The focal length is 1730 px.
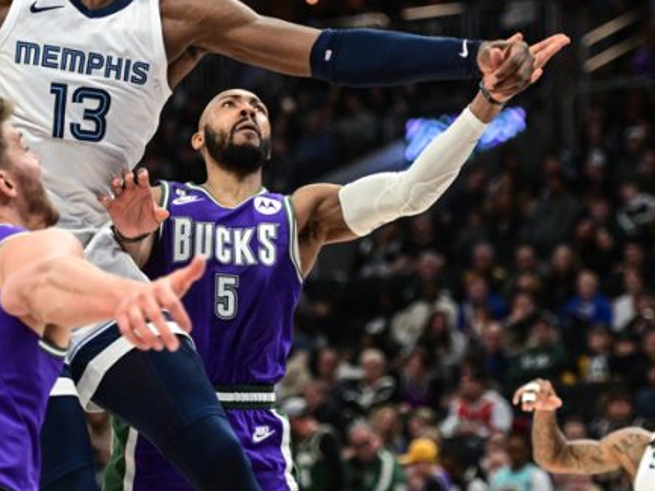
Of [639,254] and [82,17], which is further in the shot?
[639,254]

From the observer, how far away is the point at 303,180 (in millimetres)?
22346

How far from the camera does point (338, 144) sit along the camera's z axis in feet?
74.7

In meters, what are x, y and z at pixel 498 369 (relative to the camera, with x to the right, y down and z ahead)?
(1.52, 1.10, 15.43)

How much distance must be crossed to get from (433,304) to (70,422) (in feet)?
38.3

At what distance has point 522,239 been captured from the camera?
18.4 m

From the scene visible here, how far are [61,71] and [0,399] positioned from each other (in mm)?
1922

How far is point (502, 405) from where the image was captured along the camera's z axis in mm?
14551

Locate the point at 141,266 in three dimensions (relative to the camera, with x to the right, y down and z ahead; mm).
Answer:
(-711, 81, 6608)

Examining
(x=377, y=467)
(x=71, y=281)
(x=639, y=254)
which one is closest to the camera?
(x=71, y=281)

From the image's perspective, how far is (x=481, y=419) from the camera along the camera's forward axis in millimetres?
14593

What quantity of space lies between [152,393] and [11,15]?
1.42 m

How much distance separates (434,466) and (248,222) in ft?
22.5

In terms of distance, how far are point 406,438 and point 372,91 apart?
377 inches

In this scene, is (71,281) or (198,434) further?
(198,434)

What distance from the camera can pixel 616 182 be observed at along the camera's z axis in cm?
1892

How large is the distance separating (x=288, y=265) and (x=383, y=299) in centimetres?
1129

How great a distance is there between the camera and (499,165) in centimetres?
2158

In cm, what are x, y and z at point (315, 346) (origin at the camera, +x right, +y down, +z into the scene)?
(-12, 102, 1748)

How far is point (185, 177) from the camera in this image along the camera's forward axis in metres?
22.8

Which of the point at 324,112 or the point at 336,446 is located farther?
the point at 324,112

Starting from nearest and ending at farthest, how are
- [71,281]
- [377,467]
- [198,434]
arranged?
1. [71,281]
2. [198,434]
3. [377,467]

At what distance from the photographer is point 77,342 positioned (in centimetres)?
569
